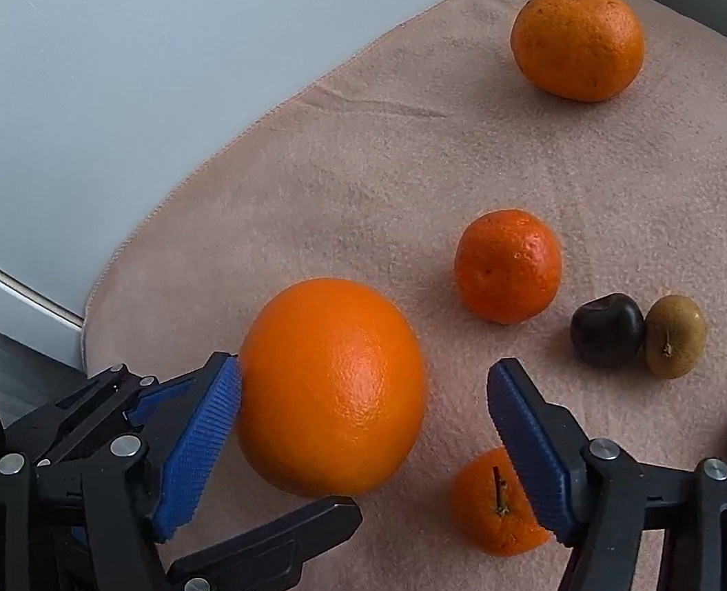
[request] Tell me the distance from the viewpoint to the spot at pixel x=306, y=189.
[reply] Approximately 22.2 cm
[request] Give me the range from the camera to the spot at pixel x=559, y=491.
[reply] Approximately 7.0 cm
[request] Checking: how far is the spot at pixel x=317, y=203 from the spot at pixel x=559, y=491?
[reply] Approximately 18.1 cm
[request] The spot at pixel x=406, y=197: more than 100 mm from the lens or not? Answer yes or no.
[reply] Yes
